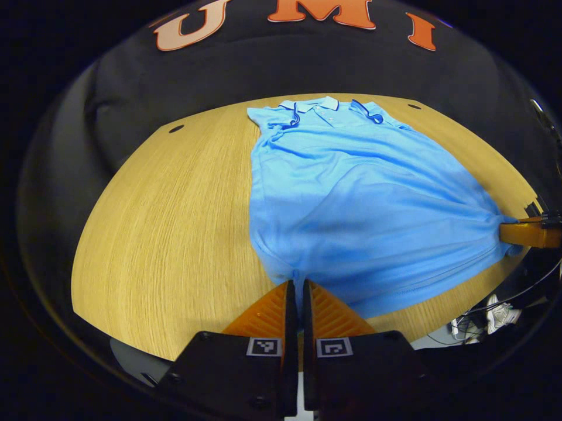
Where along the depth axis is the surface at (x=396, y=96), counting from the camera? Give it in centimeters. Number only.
52.7
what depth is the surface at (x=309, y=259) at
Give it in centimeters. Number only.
15.4
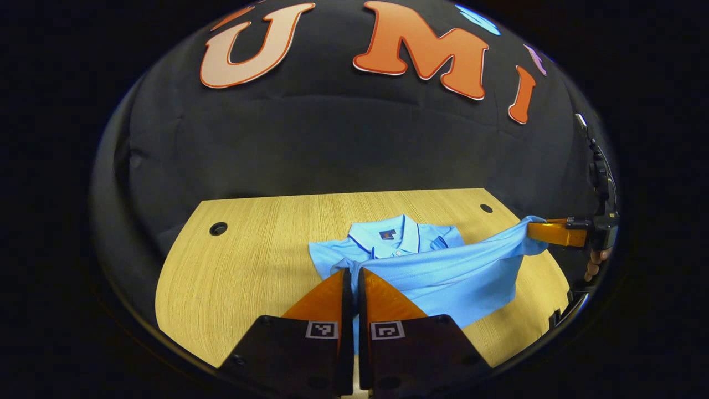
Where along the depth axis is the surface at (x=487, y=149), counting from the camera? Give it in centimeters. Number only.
44.9
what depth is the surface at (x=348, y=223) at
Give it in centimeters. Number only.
41.2
